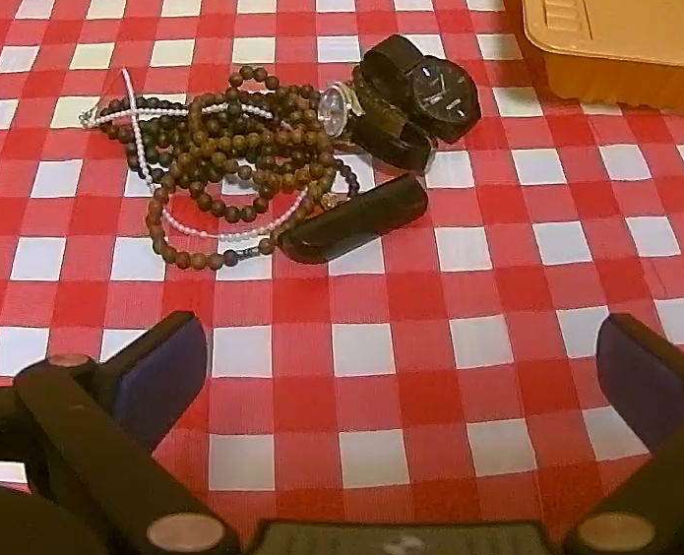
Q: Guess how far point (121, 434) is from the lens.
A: Approximately 84 mm.
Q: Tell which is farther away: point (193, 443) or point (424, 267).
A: Point (424, 267).
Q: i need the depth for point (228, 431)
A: Approximately 312 mm.
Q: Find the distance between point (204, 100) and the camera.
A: Approximately 395 mm.
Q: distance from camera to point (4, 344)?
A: Approximately 329 mm.
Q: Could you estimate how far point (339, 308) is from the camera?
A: Approximately 348 mm.
